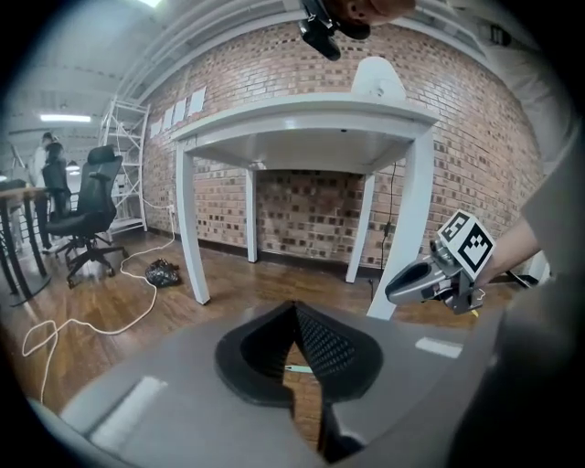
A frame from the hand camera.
[request] Let me know the depth of the brick wall at [311, 211]. Measure in m. A rough figure will do. Reply in plain English.
[reply] The brick wall at [311, 211] sits 0.90 m from the camera.
[request] What depth would a depth sensor at the camera report for point [346, 129]? Measure in m. A rough figure will do. Reply in plain English.
[reply] The z-distance from the camera to point [346, 129] is 0.25 m.
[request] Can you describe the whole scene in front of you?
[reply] A white table stands on a brown wood-look floor against a brick wall with papers stuck to it. To the left are a black office chair, a white rack, a long white cable and a dark bundle on the floor, with someone in the background. On the right, an arm reaches in beside a grey device carrying a black-and-white marker cube.
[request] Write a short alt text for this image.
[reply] Fisheye view from a gripper of a white table in a brick-walled room.
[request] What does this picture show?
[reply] It shows a wide-angle view over a dark gripper towards a white table by a brick wall, with a person's arm and another handheld device on the right.
[request] How much is the distance from point [190, 125] to the brick wall at [311, 211]? Measure in m. A rough figure will do. Reply in plain English.
[reply] As the crow flies, point [190, 125] to the brick wall at [311, 211] is 0.76 m.
[request] Camera-wise, point [205, 206] or point [301, 175], which is closer? Reply in plain English.
[reply] Depth-wise, of point [205, 206] and point [301, 175], the nearer is point [301, 175].
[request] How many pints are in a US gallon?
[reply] Eight pints
